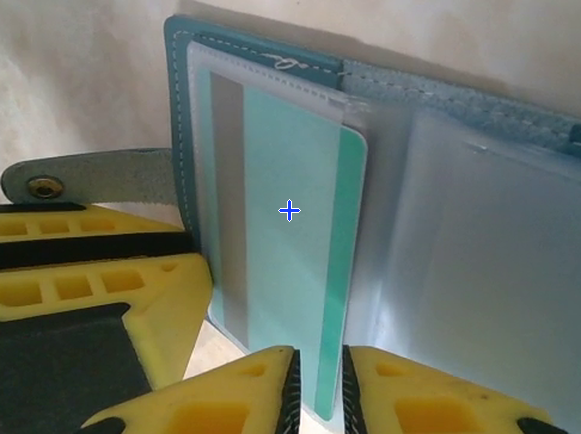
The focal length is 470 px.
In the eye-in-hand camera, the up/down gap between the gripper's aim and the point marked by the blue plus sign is 2.0 centimetres up.
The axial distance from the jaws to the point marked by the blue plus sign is 2.9 centimetres.
